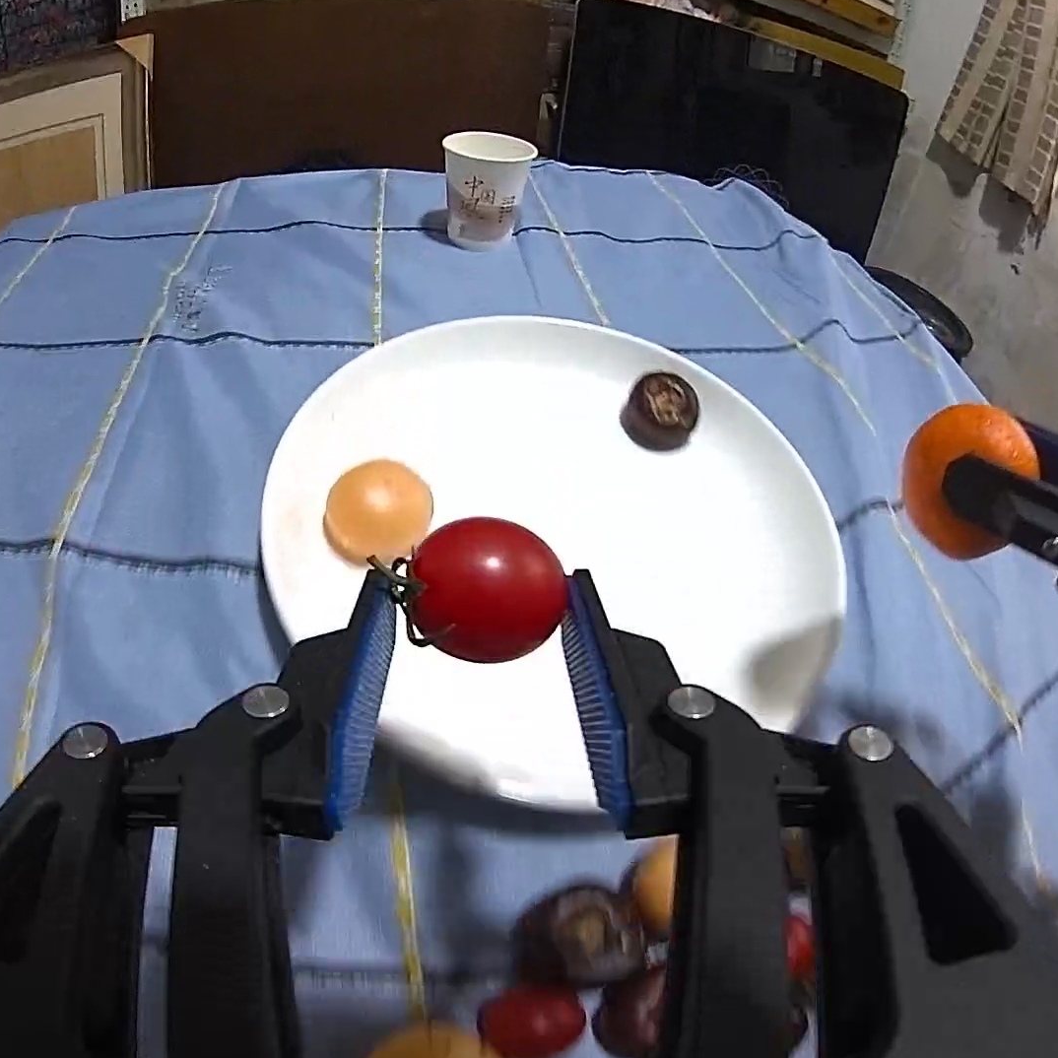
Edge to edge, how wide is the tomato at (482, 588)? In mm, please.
Approx. 30 mm.

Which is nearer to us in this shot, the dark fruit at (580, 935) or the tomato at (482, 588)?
The tomato.

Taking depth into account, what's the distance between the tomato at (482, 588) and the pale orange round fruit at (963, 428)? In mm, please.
Approx. 144 mm.

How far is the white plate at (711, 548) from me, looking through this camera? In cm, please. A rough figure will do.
Approx. 27 cm.

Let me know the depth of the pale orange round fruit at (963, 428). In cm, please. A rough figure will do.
Approx. 13 cm.

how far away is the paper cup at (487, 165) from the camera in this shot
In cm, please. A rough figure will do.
Approx. 41 cm.

